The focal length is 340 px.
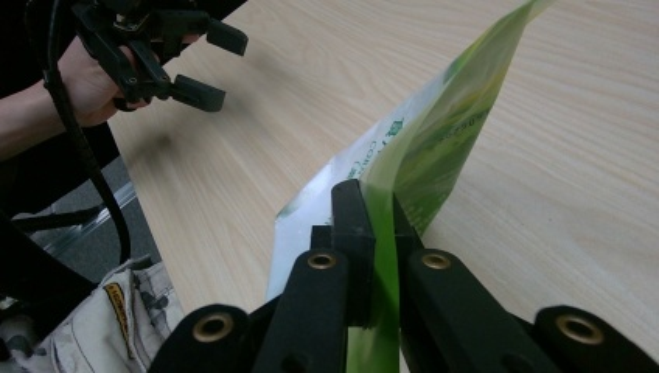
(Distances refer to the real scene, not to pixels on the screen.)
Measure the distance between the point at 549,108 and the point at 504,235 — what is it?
0.11 m

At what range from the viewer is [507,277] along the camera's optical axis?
206 mm

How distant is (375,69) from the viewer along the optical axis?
13.16 inches

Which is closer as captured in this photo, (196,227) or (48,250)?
(196,227)

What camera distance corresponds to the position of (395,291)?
0.240 feet

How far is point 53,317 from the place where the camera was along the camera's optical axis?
1.152 feet

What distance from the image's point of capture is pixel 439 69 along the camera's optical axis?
30.7cm

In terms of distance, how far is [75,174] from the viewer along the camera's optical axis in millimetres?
1181

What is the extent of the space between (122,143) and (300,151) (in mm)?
248

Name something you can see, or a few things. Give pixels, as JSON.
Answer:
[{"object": "bag", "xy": [443, 123]}]

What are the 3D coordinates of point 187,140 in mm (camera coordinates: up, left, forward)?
(50, 157, 373)

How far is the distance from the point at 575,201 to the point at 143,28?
0.35 m

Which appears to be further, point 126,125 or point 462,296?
point 126,125

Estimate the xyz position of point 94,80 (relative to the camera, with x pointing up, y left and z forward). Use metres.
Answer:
(0.091, 0.201, 0.286)

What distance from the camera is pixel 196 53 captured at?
18.26 inches

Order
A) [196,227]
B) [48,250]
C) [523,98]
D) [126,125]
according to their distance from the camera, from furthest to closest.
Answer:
1. [48,250]
2. [126,125]
3. [196,227]
4. [523,98]

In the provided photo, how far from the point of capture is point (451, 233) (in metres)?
0.23

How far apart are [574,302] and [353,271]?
17.7 cm
